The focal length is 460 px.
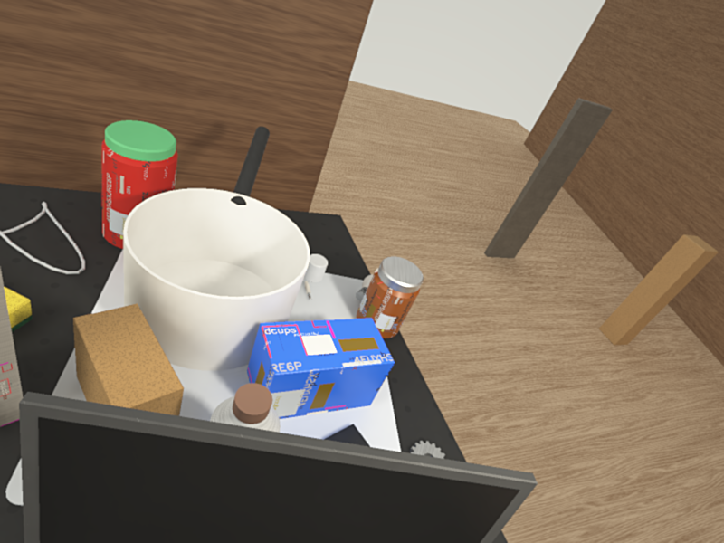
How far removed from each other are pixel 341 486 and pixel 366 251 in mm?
2275

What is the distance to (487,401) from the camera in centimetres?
195.9

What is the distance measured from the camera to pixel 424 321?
2236mm

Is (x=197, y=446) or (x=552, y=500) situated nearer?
(x=197, y=446)

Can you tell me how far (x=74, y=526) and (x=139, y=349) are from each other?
151 mm

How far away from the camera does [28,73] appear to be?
0.71m

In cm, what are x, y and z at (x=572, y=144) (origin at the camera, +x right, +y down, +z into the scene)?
(115.4, -69.7, 252.9)

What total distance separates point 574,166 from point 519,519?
193.3cm

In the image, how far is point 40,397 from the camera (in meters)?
0.24

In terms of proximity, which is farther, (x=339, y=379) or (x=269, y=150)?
(x=269, y=150)

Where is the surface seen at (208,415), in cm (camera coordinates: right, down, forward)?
(-15.7, 14.8, 47.3)

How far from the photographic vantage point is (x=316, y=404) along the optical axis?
50.4 cm

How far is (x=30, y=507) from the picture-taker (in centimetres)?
27.5

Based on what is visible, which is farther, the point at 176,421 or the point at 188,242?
the point at 188,242

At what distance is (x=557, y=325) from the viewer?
2.60 m

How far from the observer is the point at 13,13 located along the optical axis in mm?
658

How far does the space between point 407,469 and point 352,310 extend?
1.299 feet
